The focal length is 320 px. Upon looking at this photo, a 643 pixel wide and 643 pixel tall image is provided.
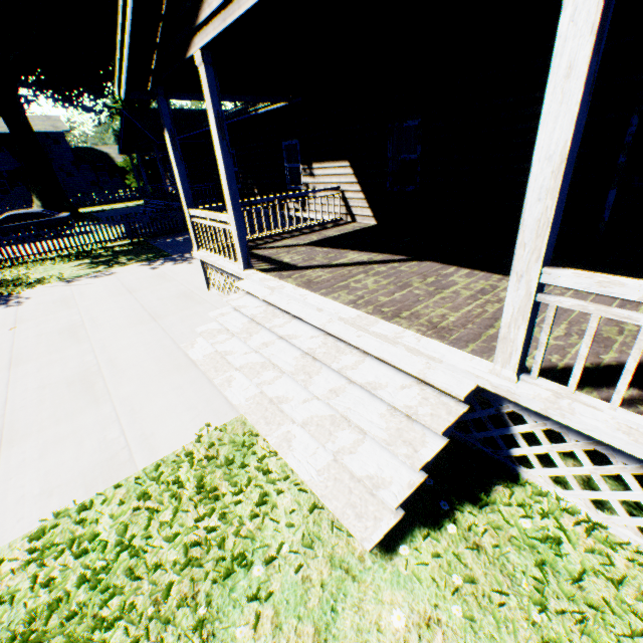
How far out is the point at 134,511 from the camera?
3129mm

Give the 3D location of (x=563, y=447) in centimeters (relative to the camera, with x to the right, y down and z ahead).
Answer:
(204, 106, 271)

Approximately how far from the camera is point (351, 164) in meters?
9.74

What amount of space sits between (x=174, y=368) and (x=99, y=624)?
3444mm

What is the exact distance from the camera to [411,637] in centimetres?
217

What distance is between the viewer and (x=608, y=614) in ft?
7.18

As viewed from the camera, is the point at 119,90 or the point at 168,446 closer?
the point at 168,446

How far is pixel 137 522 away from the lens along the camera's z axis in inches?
119

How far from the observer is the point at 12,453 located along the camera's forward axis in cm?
394

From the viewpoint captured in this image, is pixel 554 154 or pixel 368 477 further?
pixel 368 477

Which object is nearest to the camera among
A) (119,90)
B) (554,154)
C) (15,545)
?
(554,154)

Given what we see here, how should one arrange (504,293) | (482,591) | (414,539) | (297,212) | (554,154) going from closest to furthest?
(554,154) < (482,591) < (414,539) < (504,293) < (297,212)

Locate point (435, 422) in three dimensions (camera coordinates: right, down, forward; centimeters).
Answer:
(100, 89, 282)

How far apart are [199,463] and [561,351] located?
3.99 meters

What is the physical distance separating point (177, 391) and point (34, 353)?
3728 millimetres

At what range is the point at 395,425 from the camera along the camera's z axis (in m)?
3.09

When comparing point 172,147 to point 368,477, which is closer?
point 368,477

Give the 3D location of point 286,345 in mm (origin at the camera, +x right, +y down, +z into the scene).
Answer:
(-496, 338, 4602)

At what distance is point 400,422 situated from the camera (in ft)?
10.2

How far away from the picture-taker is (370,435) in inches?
120

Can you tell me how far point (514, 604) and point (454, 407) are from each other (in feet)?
4.59

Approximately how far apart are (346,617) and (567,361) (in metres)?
2.90

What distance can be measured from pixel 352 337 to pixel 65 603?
3.34 meters
